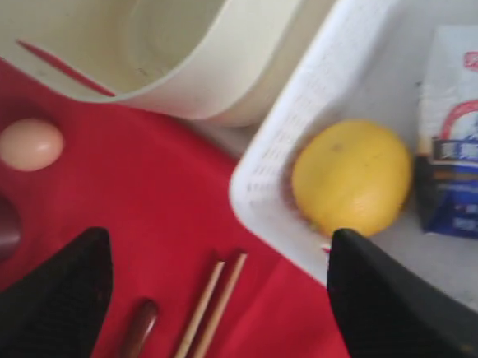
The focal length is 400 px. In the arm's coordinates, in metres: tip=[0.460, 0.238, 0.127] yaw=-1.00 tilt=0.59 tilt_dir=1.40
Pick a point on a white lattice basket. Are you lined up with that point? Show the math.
White lattice basket: at (362, 67)
Going straight down, the gripper lands at: (302, 217)
Offset right in the image ≈ 0.023 m
Offset up in the image ≈ 0.084 m
Image right, in the arm's axes = (cos(yaw), sin(yaw)) = (cos(-1.00), sin(-1.00)) = (0.540, -0.841)
Image up, in the arm's axes = (-sin(yaw), cos(yaw)) = (0.841, 0.540)
Move = offset right · image right + offset up · image up = 0.023 · (0.540, -0.841) + 0.084 · (0.841, 0.540) = (0.083, 0.026) m
New position = tip + move = (0.460, 0.238) + (0.083, 0.026) = (0.543, 0.264) m
Distance to move = √(0.083² + 0.026²) = 0.087 m
Lined up (within 0.02 m)? 0.087 ≥ 0.02, so no
